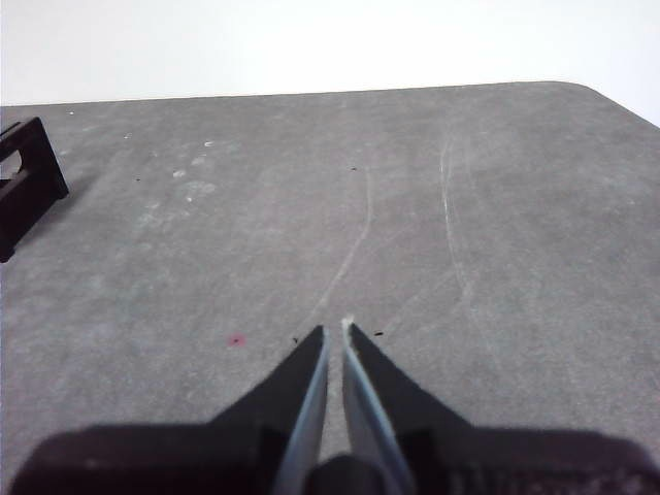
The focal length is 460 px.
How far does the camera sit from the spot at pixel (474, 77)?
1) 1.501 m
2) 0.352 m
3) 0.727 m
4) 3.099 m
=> 3
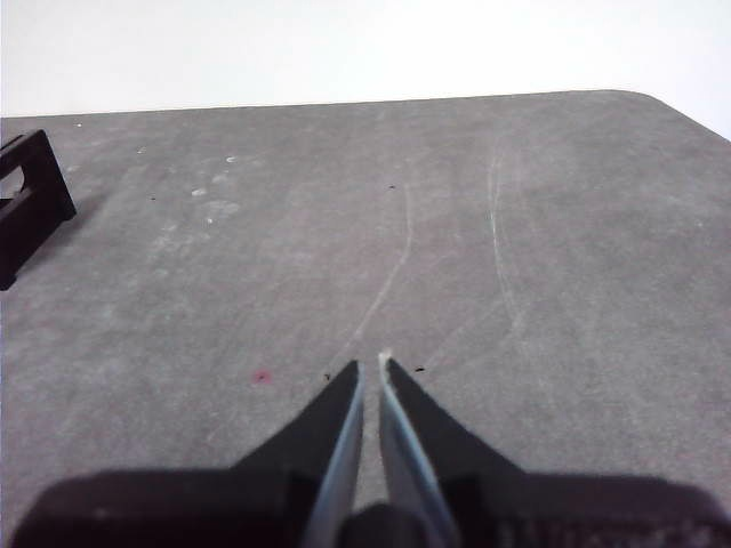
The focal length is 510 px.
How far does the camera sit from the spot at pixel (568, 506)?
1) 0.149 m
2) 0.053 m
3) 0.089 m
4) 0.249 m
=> 2
